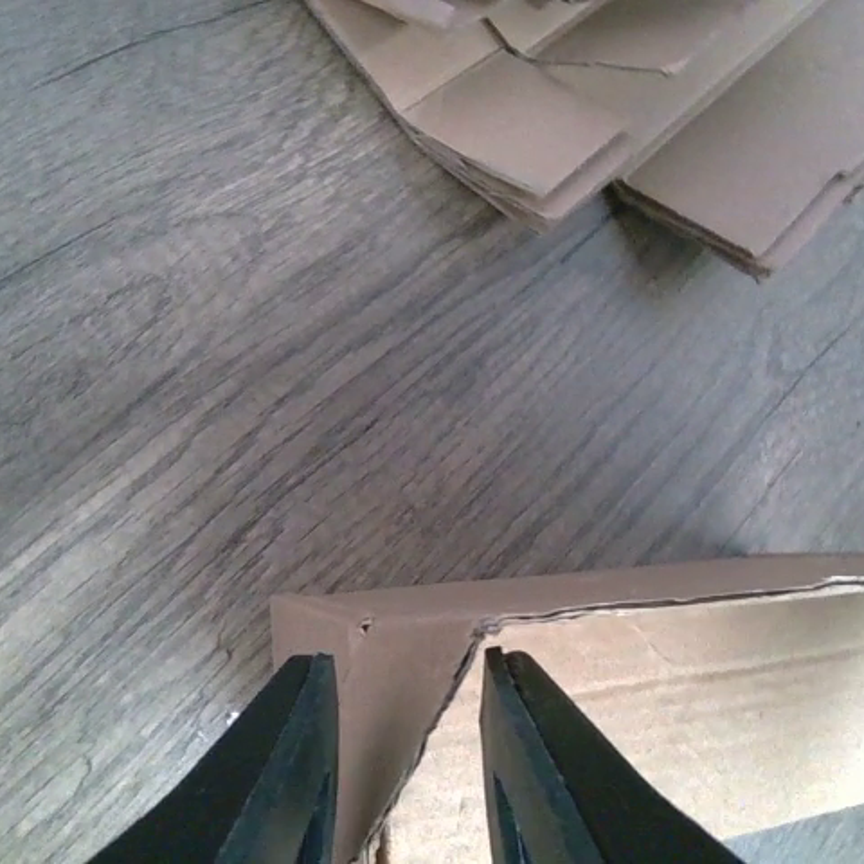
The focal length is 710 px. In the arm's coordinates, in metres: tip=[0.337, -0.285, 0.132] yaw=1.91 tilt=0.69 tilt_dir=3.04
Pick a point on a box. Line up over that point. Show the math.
Box: at (785, 688)
Going straight down, the gripper lands at: (346, 662)
Error right in the picture ~ 0.096 m
Error up in the picture ~ -0.010 m
Picture right, in the arm's axes = (cos(yaw), sin(yaw)) = (cos(1.91), sin(1.91)) = (-0.333, 0.943)
Picture up, in the arm's axes = (-sin(yaw), cos(yaw)) = (-0.943, -0.333)
Move = error right * picture right + error up * picture up = 0.096 * (-0.333, 0.943) + (-0.010) * (-0.943, -0.333) = (-0.023, 0.094) m
Target = tip + move = (0.337, -0.285) + (-0.023, 0.094) = (0.314, -0.191) m
Length of the move = sqrt((-0.023)**2 + 0.094**2) = 0.097 m
Already lined up (within 0.02 m)? 0.097 >= 0.02, so no
